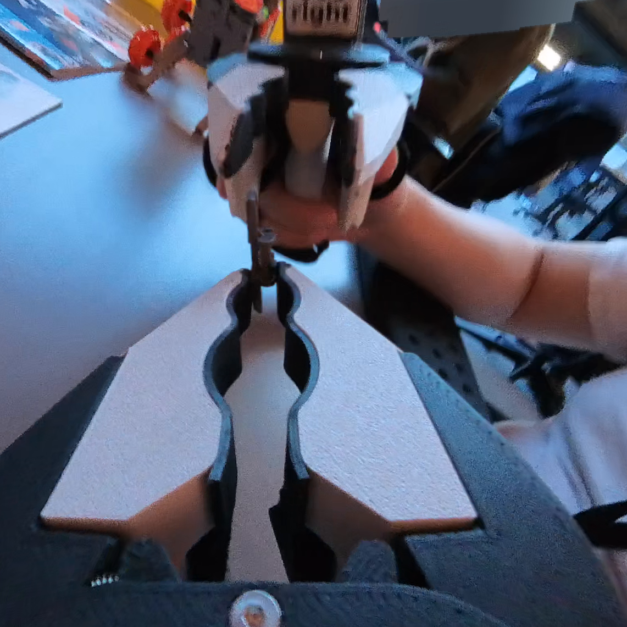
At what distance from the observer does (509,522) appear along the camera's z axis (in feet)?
0.220

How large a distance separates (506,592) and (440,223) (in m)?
0.314

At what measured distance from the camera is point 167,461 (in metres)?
0.071

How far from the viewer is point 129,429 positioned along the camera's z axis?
0.247ft

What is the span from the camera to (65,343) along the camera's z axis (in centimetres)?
18.5

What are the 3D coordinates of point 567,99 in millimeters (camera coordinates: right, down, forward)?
(627, -539, 1185)

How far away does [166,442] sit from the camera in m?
0.074

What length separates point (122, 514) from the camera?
62mm

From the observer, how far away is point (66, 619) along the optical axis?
4.8 centimetres

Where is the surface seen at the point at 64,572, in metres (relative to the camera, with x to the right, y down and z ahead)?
(-0.033, 0.034, 0.055)

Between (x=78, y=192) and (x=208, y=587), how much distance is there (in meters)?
0.259

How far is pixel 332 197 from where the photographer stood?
248 mm

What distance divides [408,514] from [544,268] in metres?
0.383

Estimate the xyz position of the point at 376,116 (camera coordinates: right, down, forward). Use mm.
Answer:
(20, -67, 152)

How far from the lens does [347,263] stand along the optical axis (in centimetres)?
39.7
